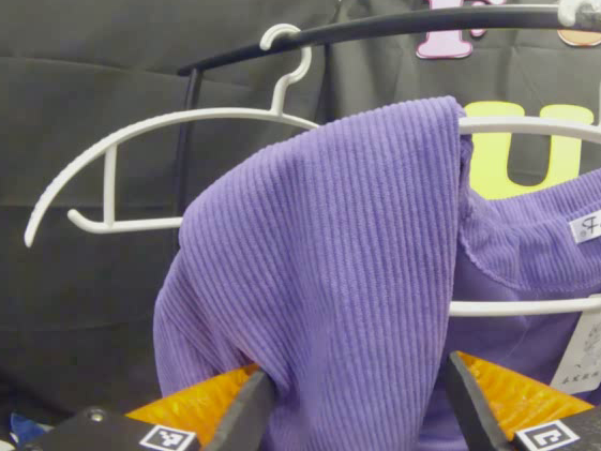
The purple ribbed knit garment at <330, 270> sits 117 millimeters from the camera.
Of pixel <360, 240> and the white paper tag at <592, 345>, the one in front from the camera's view is pixel <360, 240>.
In this image, the depth of the dark curved metal rail at <480, 19> is roughly 150 millimeters.
The distance between the camera and pixel <236, 134> comes out to 965 millimeters.
